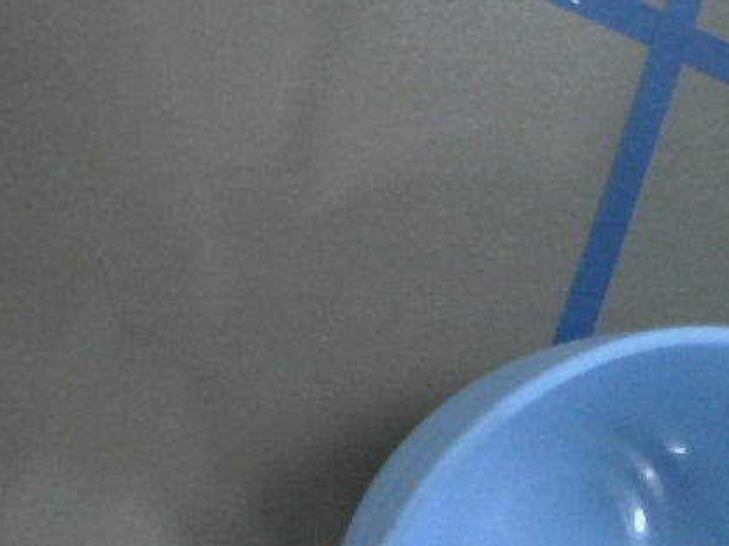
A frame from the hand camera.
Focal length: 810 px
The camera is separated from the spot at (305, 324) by 7 inches.
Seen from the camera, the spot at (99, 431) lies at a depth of 7 inches.
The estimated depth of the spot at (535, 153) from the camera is 8 inches.
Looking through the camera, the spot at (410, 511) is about 6 inches away.
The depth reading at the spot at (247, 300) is 7 inches.
